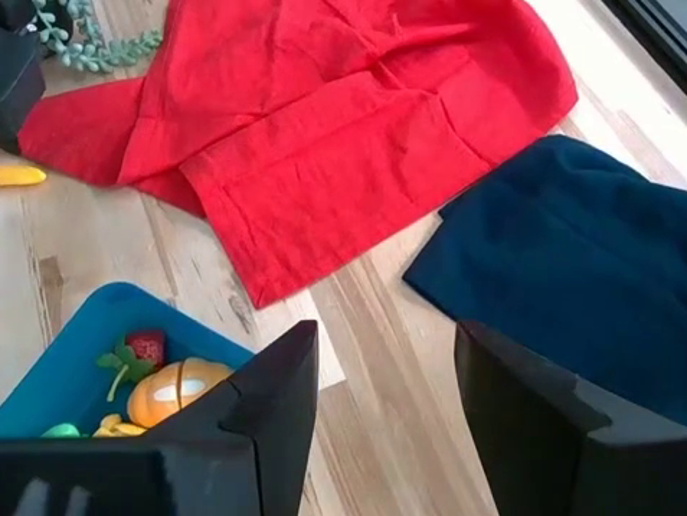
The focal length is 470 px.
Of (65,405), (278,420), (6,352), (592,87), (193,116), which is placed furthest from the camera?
(592,87)

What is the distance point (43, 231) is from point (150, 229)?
0.08m

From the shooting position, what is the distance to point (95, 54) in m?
0.41

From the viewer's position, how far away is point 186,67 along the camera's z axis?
41.5 cm

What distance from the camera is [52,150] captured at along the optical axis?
0.37 m

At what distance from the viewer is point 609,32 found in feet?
1.55

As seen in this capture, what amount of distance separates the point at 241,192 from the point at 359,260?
0.348 ft

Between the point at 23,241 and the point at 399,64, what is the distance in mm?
341

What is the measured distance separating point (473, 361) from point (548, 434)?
2.7 cm

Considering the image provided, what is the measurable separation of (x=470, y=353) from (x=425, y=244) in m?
0.27

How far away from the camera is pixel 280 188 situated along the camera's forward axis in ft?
1.20

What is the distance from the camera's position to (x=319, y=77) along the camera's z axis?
41.8 cm

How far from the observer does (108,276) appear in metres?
0.34

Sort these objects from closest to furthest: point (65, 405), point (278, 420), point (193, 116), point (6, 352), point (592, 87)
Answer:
point (278, 420) < point (65, 405) < point (6, 352) < point (193, 116) < point (592, 87)

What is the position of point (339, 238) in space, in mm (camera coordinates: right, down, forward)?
(-3, -15, 358)

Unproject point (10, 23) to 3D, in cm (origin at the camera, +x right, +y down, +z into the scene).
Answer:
(-18.3, -12.9, 25.6)

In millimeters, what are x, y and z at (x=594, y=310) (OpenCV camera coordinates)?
(187, 39, 344)

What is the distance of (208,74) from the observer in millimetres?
414

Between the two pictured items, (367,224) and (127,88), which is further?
(127,88)

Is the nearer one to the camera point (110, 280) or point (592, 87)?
point (110, 280)

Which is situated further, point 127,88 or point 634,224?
point 127,88

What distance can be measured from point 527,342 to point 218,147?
0.28 metres

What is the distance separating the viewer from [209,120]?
390mm
